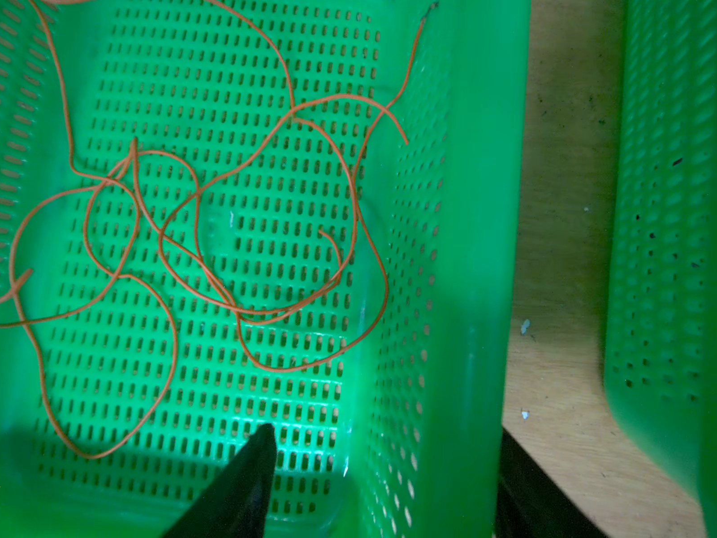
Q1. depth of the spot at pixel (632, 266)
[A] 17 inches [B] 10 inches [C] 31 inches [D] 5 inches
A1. D

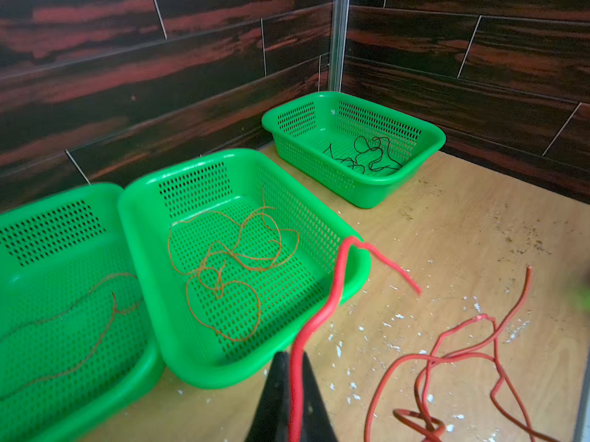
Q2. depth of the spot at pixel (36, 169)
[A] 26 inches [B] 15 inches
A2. B

